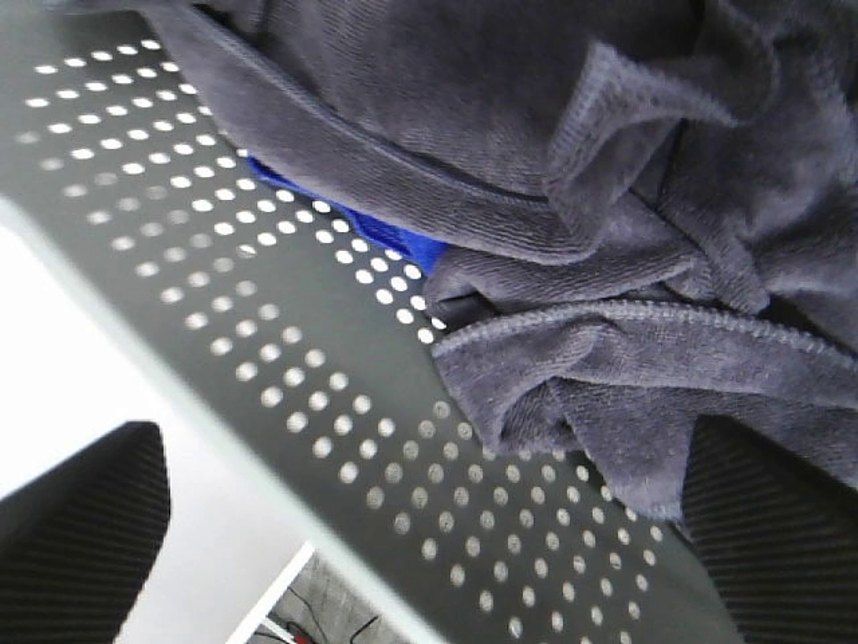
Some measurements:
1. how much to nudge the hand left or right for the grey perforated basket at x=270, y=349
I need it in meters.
left by 0.046 m
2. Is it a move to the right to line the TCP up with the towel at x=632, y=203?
yes
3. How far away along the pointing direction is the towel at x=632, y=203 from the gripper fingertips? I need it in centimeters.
9.6 cm
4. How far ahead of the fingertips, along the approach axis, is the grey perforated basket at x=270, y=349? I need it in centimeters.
7.9 cm
